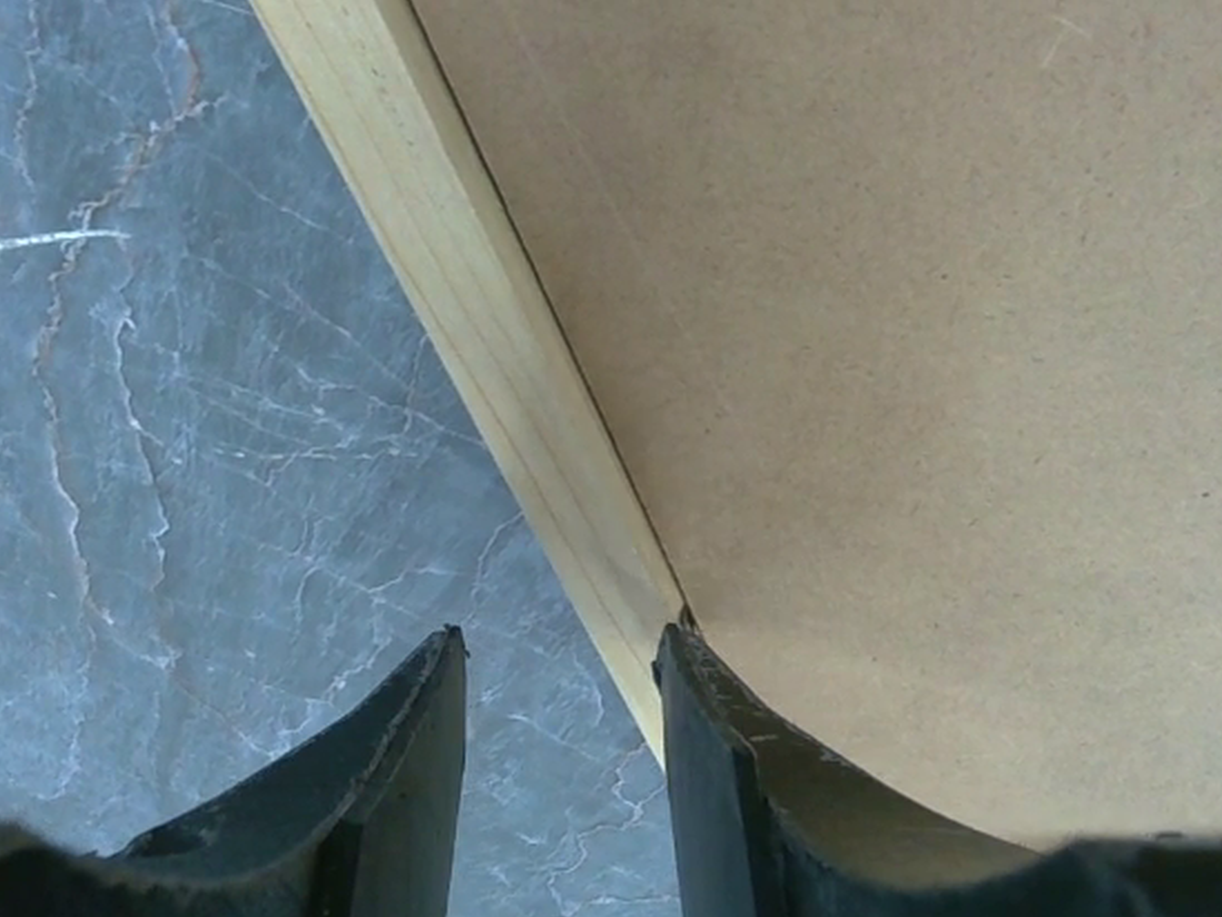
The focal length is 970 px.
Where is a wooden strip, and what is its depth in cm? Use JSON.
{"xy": [348, 38], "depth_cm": 11.4}
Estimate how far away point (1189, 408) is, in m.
0.117
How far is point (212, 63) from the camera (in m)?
0.133
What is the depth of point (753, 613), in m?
0.156
